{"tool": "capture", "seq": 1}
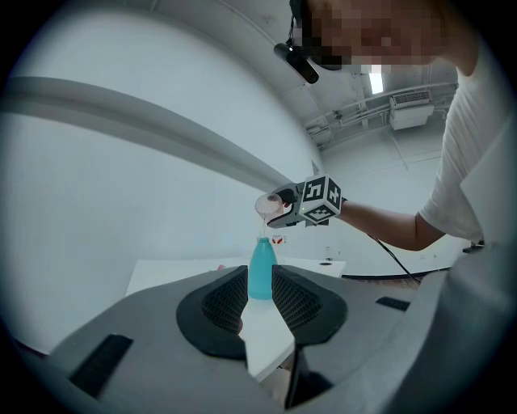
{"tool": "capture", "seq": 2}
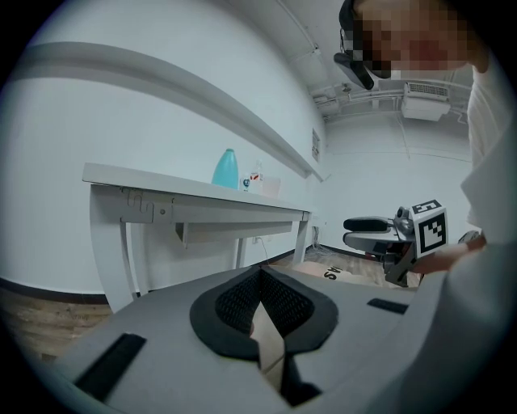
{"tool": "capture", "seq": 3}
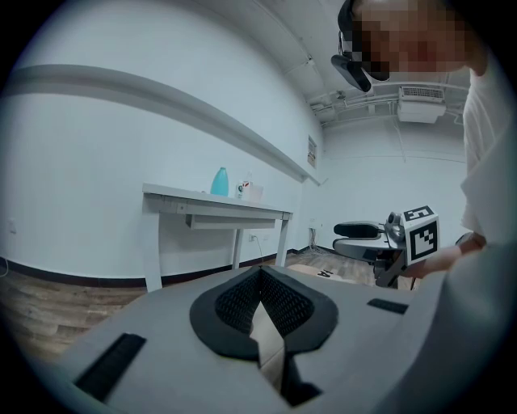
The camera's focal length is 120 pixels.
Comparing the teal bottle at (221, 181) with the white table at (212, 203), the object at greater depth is the teal bottle.
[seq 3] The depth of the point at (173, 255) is 0.831 meters.
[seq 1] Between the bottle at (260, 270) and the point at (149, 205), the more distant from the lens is the point at (149, 205).
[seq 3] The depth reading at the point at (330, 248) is 2.274 meters.
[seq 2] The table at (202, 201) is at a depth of 0.220 meters.
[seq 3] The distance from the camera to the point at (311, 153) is 2.139 meters.
